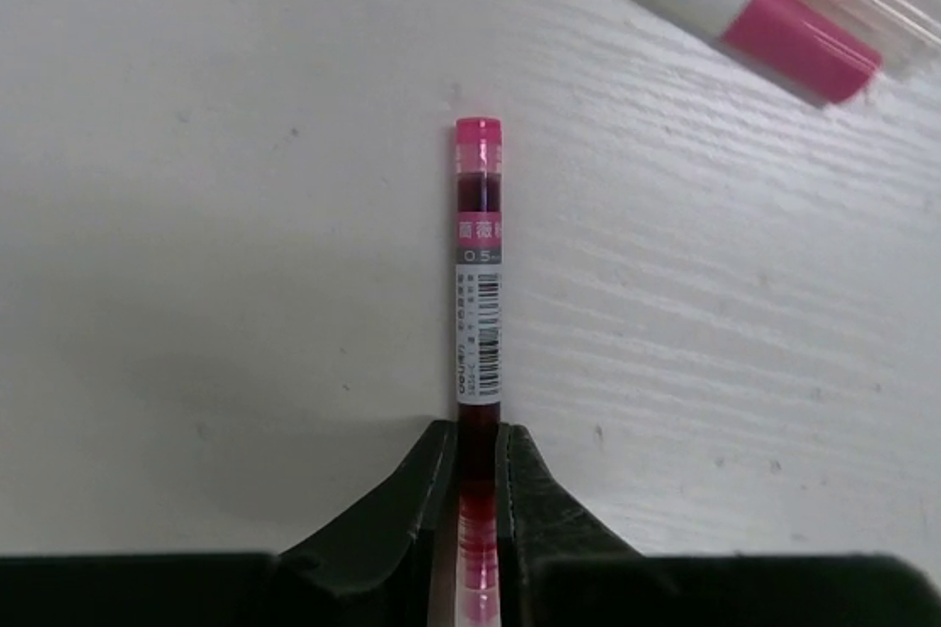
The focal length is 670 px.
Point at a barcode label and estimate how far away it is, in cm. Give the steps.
Location: (477, 278)
Edges: (478, 265), (478, 404)
Size in the image = 404 - 265 = 139 px
True size: about 3.0 cm
Distance = focal length * true size / size in the image = 670 * 3.0 / 139 = 14.5 cm
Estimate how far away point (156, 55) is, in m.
0.132
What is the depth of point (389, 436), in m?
0.150
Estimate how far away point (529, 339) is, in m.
0.147
